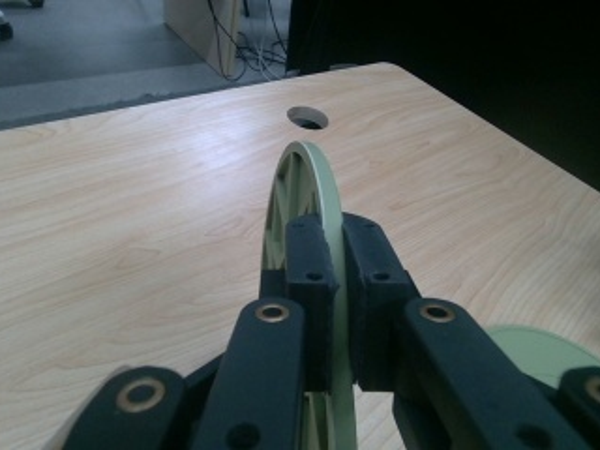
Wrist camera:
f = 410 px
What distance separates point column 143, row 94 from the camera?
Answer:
1.464 meters
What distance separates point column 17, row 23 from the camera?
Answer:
1.646 meters
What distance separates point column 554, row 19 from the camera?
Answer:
0.774 meters
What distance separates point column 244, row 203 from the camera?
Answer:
0.351 meters
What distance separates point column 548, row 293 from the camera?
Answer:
0.353 meters
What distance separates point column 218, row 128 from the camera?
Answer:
0.419 meters
